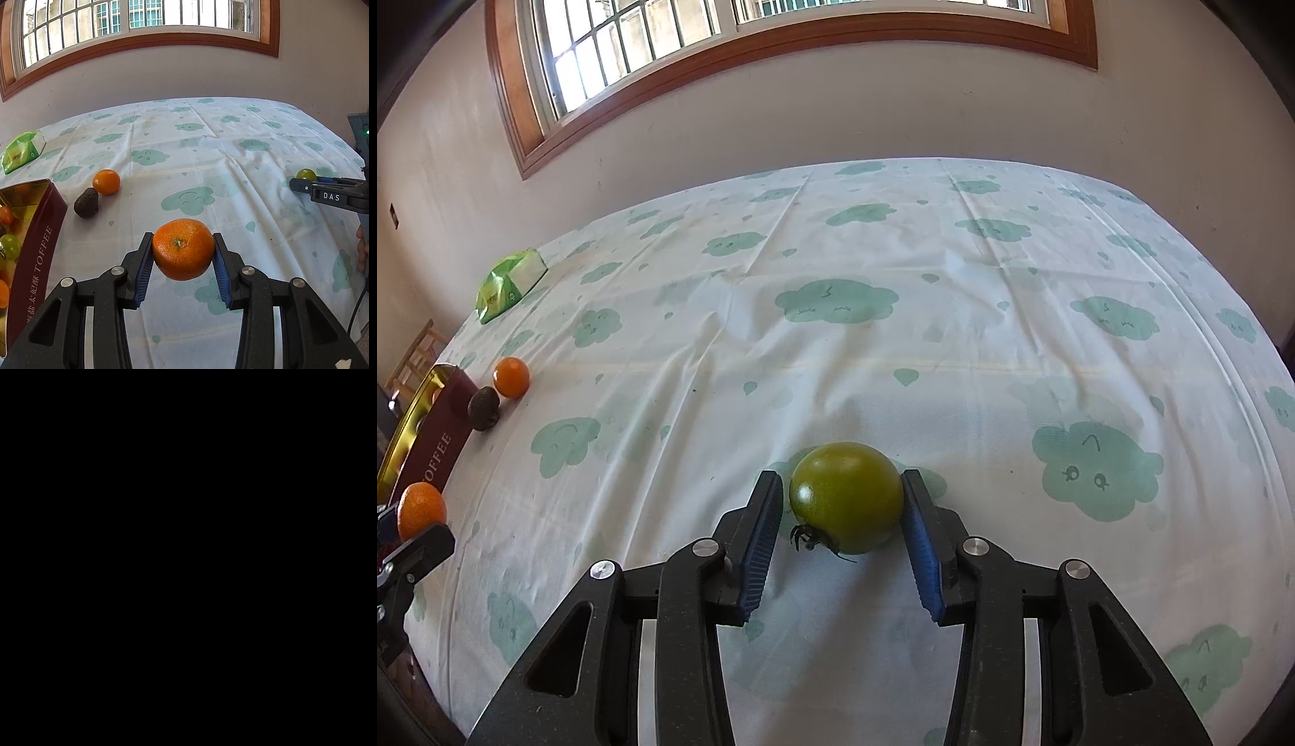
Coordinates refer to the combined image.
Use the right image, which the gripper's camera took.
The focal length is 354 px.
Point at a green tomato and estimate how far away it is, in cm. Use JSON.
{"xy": [845, 494], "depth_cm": 9.8}
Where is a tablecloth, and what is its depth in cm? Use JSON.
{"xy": [894, 259], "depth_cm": 23.5}
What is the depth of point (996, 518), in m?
0.11
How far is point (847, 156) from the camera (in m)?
0.61
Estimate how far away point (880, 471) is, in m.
0.10
